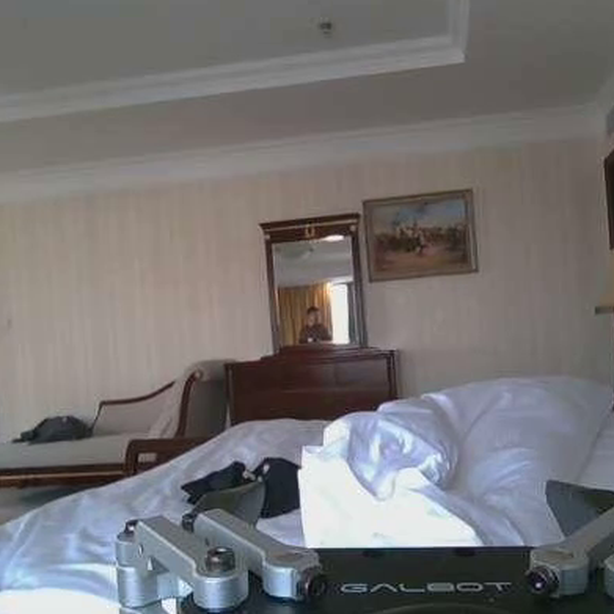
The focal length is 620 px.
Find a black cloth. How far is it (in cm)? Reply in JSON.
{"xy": [285, 492], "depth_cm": 128.9}
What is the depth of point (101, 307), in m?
4.77
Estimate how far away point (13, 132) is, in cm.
396.6
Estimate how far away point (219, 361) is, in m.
4.15
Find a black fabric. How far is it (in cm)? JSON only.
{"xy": [54, 429], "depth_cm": 446.2}
